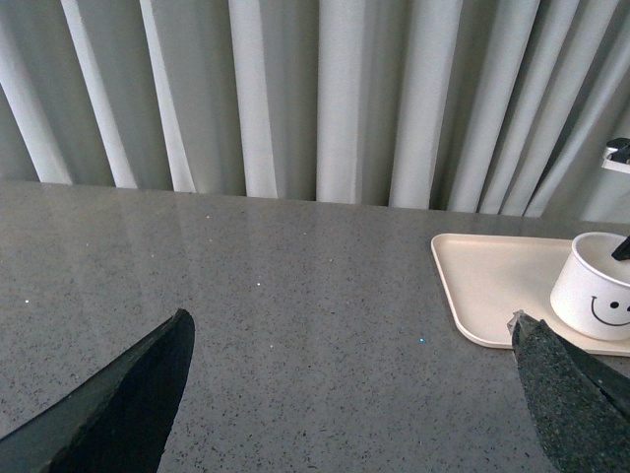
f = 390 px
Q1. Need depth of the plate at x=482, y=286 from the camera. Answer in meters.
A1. 0.504

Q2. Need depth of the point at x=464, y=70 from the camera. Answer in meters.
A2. 0.591

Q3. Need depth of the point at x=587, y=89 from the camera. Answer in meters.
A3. 0.563

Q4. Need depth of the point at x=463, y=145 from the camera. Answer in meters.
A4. 0.640

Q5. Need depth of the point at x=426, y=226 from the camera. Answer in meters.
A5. 0.637

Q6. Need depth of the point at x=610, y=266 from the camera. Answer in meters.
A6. 0.437

